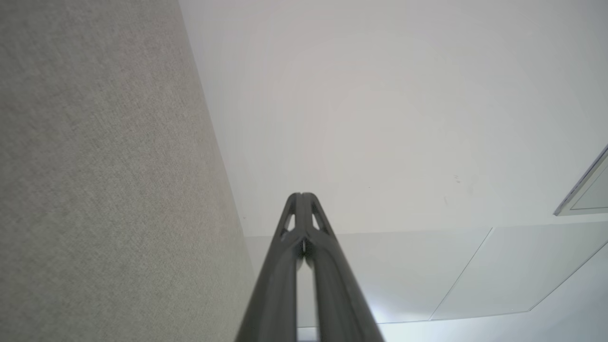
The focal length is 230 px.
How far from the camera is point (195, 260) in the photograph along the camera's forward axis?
0.954 ft

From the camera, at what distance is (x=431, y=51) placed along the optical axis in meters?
0.442

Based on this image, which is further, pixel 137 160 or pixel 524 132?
pixel 524 132

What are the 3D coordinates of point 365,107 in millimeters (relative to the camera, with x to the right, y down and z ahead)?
(137, -124, 512)

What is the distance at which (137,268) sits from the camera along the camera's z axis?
0.640 feet

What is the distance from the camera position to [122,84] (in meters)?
0.187

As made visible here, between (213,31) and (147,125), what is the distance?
316mm

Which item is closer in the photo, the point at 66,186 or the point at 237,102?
the point at 66,186

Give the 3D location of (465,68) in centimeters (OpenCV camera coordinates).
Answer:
(32.3, -18.9, 45.2)

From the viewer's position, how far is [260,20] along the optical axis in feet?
1.418

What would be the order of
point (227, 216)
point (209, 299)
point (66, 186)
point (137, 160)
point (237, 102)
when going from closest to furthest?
point (66, 186) → point (137, 160) → point (209, 299) → point (227, 216) → point (237, 102)

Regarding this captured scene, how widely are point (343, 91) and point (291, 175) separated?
0.248 m

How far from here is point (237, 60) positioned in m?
0.469

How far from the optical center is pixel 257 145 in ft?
1.878

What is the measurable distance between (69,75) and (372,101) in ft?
1.564

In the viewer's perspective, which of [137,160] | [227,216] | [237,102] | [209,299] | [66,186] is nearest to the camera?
[66,186]

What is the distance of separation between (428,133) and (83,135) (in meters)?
0.583

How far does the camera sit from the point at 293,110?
51.9 cm

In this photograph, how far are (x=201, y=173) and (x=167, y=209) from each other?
9.4 centimetres

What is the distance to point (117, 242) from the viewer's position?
0.175m

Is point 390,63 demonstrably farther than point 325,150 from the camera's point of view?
No

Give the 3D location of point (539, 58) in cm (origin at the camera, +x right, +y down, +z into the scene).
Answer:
(47.4, -21.0, 44.0)

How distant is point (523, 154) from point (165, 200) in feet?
2.497
